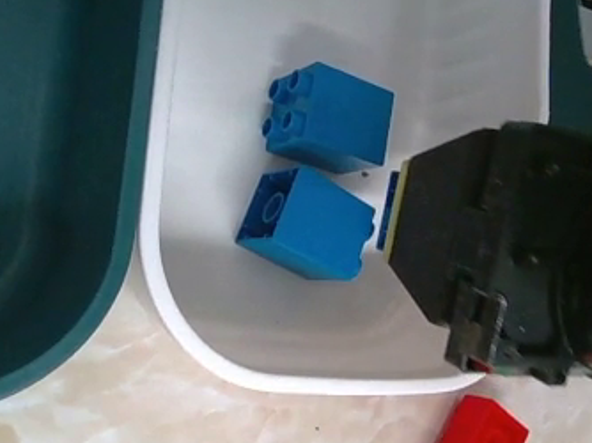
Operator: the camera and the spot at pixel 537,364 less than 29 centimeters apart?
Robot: yes
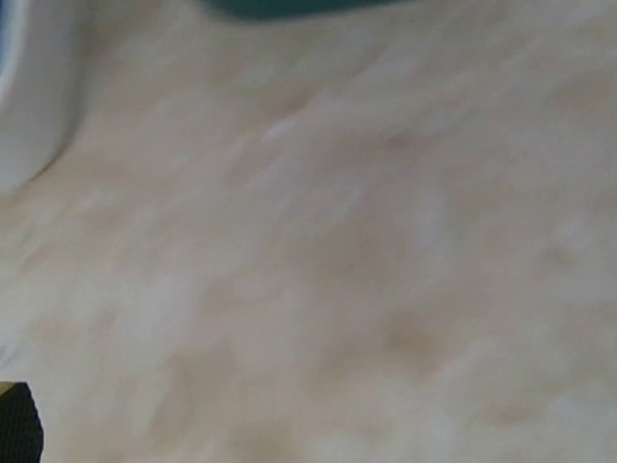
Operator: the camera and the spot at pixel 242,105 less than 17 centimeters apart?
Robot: no
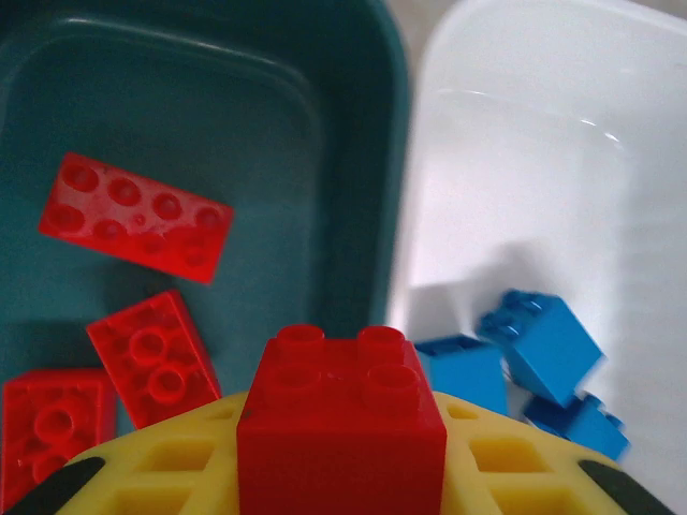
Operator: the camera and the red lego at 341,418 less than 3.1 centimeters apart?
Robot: no
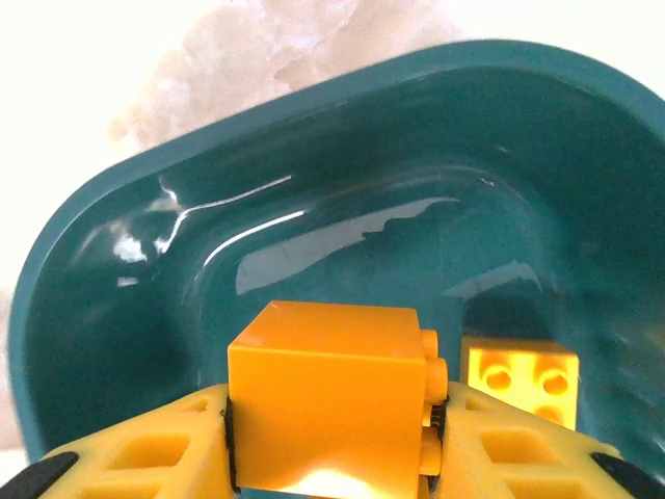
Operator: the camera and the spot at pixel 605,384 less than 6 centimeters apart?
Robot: no
